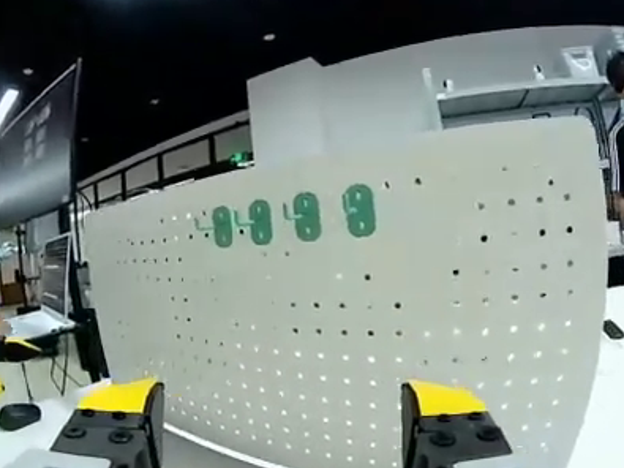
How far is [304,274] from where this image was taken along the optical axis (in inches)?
12.51

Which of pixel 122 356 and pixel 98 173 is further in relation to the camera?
pixel 98 173

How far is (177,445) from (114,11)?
8.645ft

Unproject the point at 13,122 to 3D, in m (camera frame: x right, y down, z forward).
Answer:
(-0.969, -0.371, 0.722)

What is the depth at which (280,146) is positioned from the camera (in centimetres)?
294.1

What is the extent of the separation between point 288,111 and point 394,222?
2.855 metres

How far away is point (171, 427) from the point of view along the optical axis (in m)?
0.439

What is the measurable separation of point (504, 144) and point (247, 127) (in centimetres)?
387.0

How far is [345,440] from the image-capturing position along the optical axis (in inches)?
12.19

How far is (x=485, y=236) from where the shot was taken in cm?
24.6

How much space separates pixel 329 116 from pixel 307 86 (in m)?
0.342

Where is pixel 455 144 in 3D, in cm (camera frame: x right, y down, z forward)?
(11.9, -7.2, 25.0)

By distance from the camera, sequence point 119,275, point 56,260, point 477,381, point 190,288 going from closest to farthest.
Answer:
point 477,381
point 190,288
point 119,275
point 56,260

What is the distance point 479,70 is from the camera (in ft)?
7.647

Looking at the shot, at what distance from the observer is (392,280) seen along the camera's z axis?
0.282 m

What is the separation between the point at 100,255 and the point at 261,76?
2974 mm

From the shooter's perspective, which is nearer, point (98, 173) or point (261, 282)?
point (261, 282)

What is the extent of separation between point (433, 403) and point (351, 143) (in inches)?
114.78

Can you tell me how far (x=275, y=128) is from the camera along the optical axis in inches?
116.39

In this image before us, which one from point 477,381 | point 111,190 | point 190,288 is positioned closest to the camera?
point 477,381

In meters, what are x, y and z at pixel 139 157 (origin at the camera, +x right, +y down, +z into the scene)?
(-2.596, -1.174, 4.507)

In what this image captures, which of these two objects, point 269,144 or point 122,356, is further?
point 269,144

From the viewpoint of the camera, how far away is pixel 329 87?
291.8 centimetres
